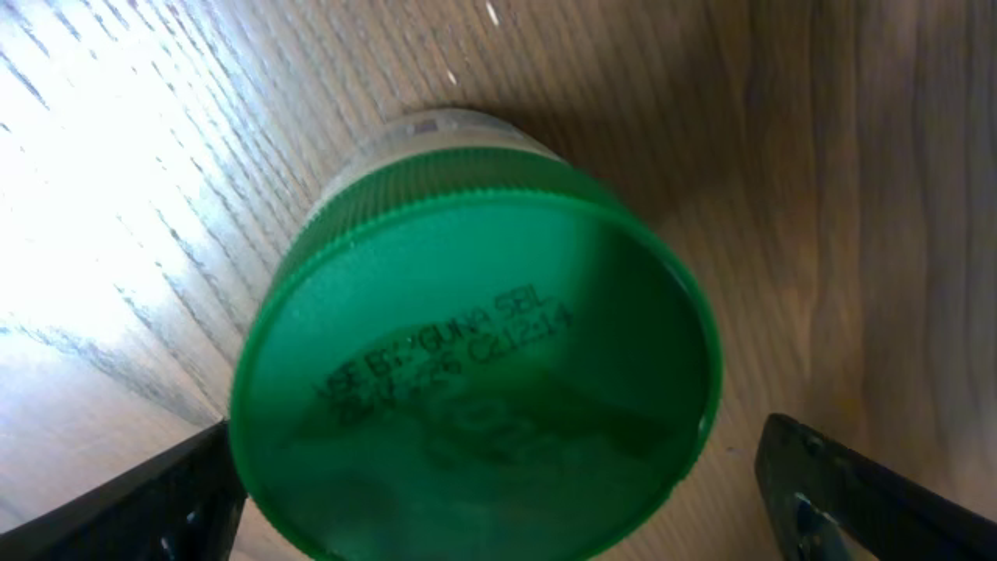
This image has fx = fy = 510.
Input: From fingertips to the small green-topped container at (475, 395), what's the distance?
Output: ~2.6 cm
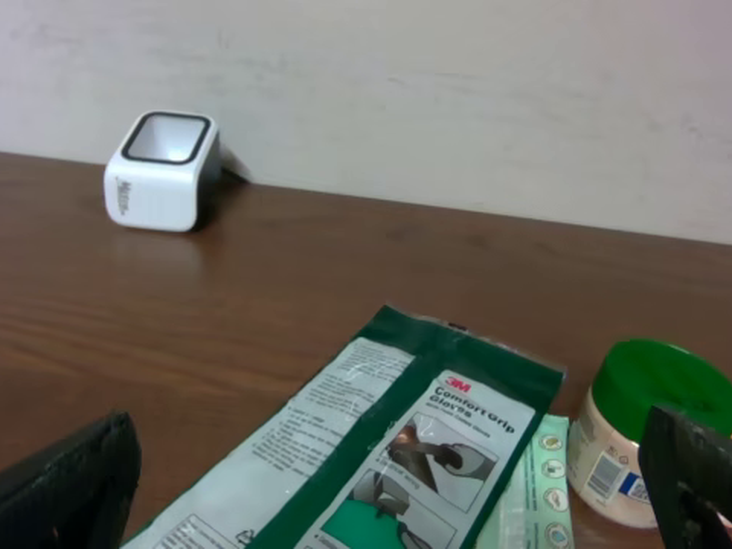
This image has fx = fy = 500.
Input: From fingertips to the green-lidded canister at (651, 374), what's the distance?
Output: ~21.2 cm
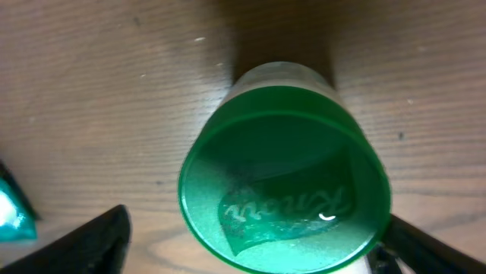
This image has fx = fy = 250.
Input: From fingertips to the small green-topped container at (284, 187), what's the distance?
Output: ~3.2 cm
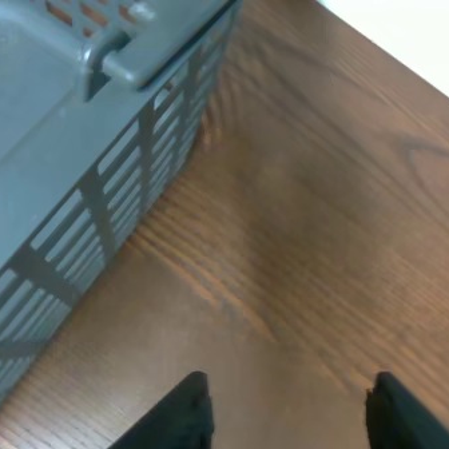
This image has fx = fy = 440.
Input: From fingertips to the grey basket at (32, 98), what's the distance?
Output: ~36.4 cm
